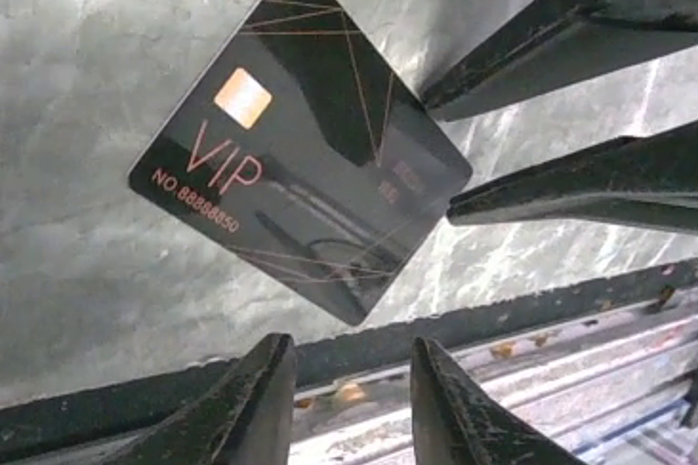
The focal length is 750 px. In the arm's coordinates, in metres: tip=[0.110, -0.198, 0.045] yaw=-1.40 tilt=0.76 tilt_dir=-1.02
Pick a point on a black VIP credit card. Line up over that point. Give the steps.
Black VIP credit card: at (302, 157)
Going straight down, the gripper lands at: (261, 267)
Offset right in the picture ≈ 0.012 m
Offset up in the picture ≈ 0.024 m
Picture right, in the arm's axes = (cos(yaw), sin(yaw)) = (cos(-1.40), sin(-1.40)) = (0.170, -0.985)
Picture up, in the arm's axes = (-sin(yaw), cos(yaw)) = (0.985, 0.170)
Move = offset right * picture right + offset up * picture up = 0.012 * (0.170, -0.985) + 0.024 * (0.985, 0.170) = (0.026, -0.008) m
Goal = tip + move = (0.110, -0.198) + (0.026, -0.008) = (0.136, -0.206) m
Length of the move = sqrt(0.026^2 + (-0.008)^2) = 0.027 m
Lined up before moving (within 0.02 m)? 0.027 >= 0.02, so no
